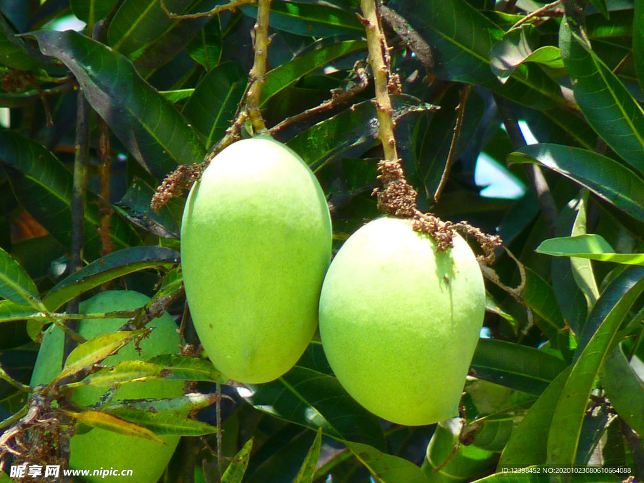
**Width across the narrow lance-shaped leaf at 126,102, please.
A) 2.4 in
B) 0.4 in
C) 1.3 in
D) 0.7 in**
C) 1.3 in

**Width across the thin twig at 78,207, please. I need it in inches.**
0.3 in.

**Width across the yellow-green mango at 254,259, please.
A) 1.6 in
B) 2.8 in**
B) 2.8 in

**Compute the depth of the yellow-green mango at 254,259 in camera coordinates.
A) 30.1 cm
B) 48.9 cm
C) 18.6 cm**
B) 48.9 cm

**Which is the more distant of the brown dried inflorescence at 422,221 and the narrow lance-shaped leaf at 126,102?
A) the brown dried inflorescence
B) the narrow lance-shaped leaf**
B) the narrow lance-shaped leaf

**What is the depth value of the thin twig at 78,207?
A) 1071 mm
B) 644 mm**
B) 644 mm

